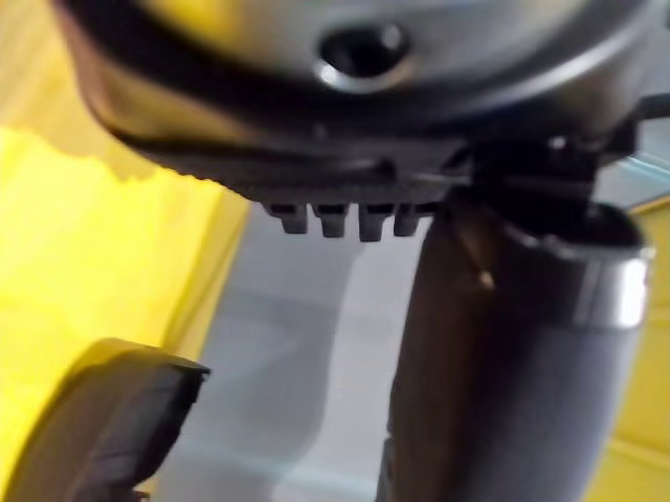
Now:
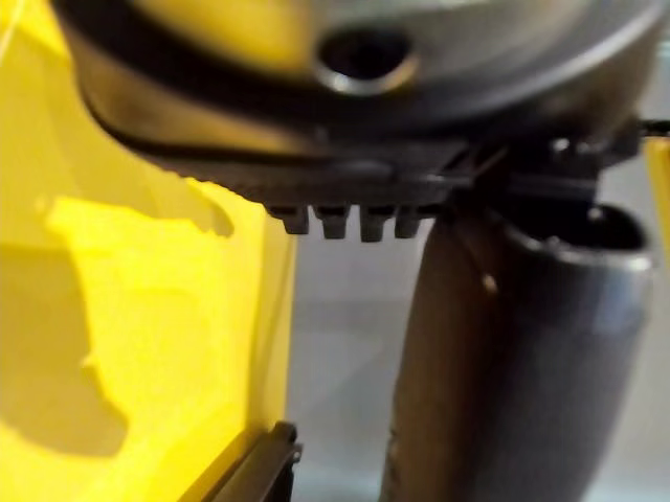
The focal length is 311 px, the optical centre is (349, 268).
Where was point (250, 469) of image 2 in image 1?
[137, 423]
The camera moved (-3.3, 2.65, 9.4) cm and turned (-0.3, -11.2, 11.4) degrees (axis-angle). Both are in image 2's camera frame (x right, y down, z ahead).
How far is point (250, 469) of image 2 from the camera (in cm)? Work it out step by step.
Match in image 1: (137, 423)
Lens distortion: small
Corrected for the turn = (137, 423) rotated by (0.3, 11.2, -11.4) degrees = (246, 436)
Shift in y = 436 − 469 = -33 px
Pixels from centre = 436 − 268 = 168 px
Depth = (focal length × move down − pixels from centre × move ahead) / shift = (311 × 2.65 − 168 × 9.4) / (-33) = (824.15 − 1579.2) / (-33) = -755.05 / (-33) = 22.9 cm
